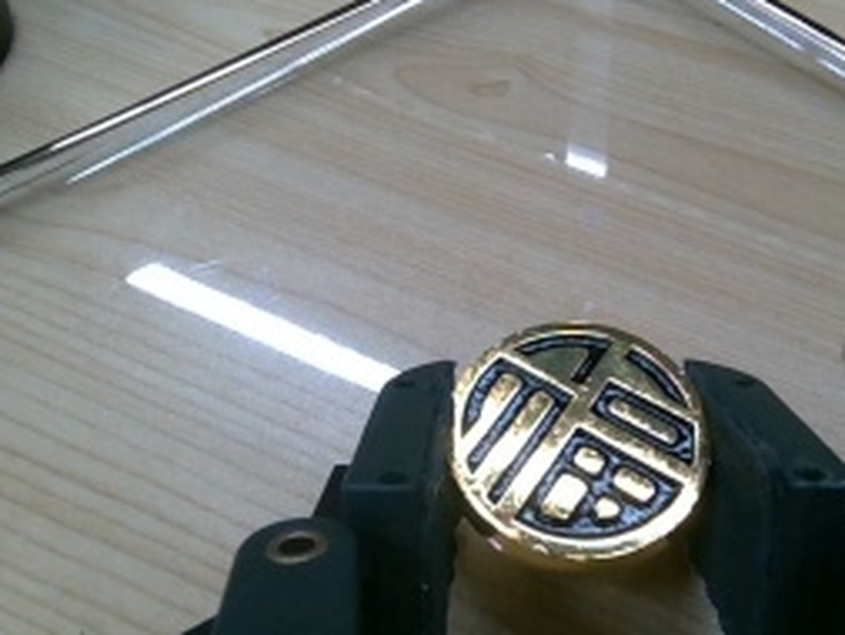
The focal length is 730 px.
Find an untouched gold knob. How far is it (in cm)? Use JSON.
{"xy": [579, 449], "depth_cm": 7.9}
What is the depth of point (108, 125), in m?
0.163
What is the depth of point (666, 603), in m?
0.107
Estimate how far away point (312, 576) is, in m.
0.061
